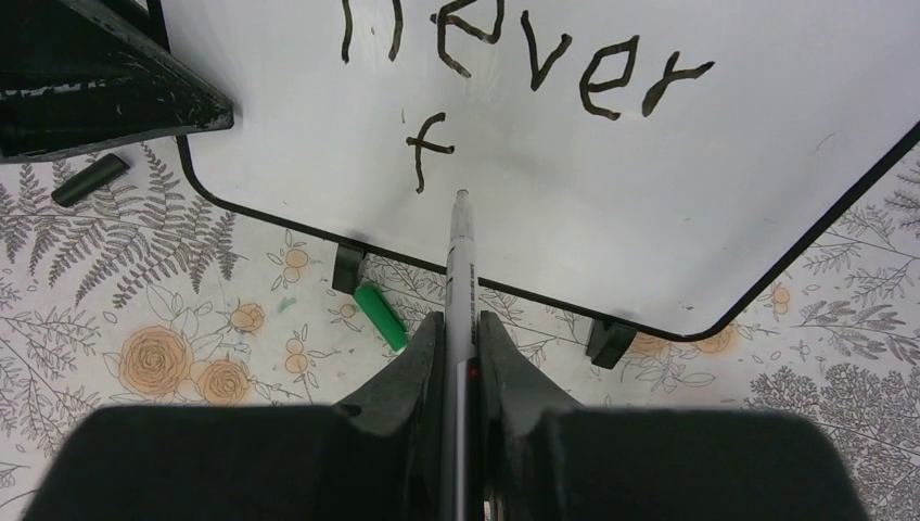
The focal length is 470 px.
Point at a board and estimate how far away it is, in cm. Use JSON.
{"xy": [653, 130], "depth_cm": 18.8}
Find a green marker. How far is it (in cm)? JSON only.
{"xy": [374, 306], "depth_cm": 26.7}
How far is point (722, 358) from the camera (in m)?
0.287
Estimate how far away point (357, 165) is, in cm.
22.3
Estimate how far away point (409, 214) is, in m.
0.237
